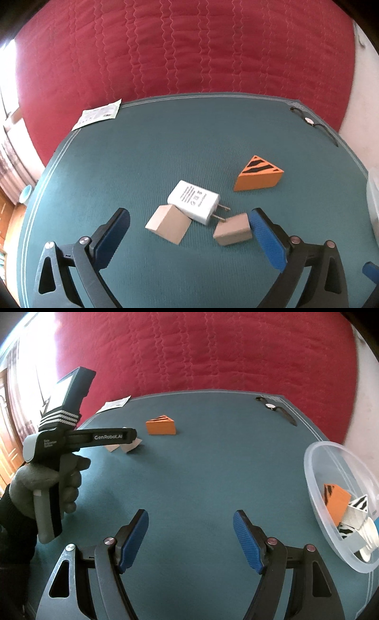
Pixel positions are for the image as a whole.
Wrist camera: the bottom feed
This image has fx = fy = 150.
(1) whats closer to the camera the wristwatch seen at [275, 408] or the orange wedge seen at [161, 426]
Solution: The orange wedge.
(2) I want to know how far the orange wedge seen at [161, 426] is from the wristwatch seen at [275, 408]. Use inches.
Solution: 12.2 in.
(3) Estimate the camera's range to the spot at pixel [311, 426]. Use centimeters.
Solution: 26.9 cm.
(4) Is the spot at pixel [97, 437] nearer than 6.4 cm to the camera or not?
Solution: No.
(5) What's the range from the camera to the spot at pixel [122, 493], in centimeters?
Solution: 18.3 cm.
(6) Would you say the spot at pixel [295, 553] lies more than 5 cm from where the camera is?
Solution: Yes.
